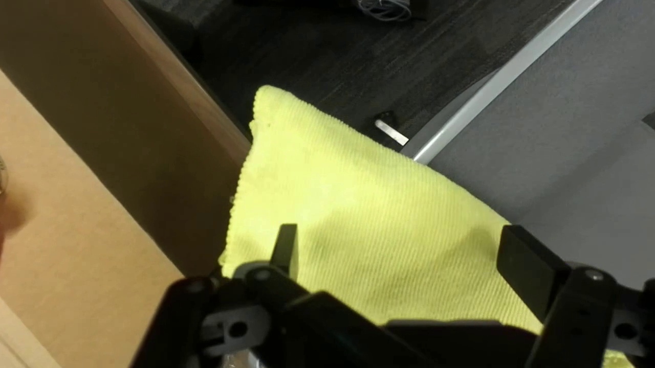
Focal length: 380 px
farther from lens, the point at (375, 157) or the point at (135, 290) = the point at (135, 290)
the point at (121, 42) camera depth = 48.7 cm
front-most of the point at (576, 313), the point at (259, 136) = the point at (576, 313)
